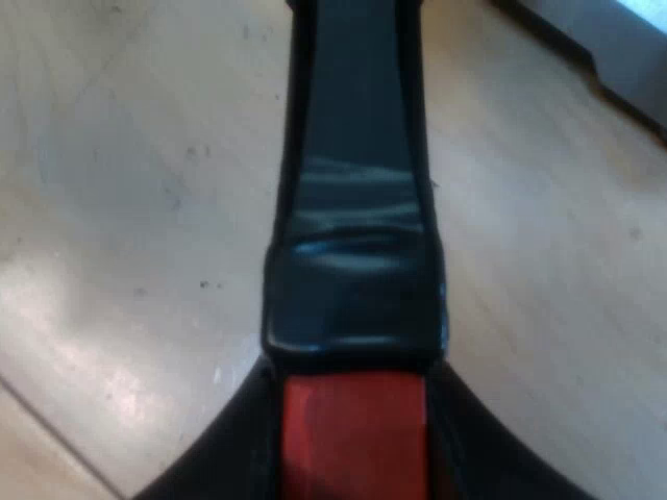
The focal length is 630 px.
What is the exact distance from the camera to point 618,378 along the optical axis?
0.855ft

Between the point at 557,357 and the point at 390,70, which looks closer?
the point at 390,70

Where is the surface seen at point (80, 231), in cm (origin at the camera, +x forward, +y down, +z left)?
(27.5, -1.3, 11.2)

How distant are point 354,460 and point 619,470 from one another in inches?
8.10

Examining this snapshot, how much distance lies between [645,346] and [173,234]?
202mm

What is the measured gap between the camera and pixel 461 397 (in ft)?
0.293

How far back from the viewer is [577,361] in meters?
0.262

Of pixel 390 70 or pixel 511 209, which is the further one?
pixel 511 209

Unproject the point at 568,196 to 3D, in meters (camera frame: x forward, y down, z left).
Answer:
(0.275, -0.028, -0.097)

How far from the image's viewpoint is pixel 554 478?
0.238ft

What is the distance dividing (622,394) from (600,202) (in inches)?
3.16

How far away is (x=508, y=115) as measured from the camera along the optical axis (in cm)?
28.2

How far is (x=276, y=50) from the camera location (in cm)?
28.8

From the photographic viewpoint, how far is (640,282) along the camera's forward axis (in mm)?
268

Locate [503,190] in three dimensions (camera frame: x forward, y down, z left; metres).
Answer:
(0.276, -0.031, -0.070)

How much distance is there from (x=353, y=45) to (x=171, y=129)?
19.6 centimetres

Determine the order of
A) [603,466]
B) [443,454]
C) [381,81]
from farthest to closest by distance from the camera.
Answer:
[603,466] > [381,81] > [443,454]

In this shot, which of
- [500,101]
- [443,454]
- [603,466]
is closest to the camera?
[443,454]

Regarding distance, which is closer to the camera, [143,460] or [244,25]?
[143,460]

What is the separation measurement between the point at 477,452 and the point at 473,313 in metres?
0.194

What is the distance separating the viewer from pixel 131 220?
10.85 inches

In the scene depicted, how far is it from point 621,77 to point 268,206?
151 mm

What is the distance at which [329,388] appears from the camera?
9.0 centimetres
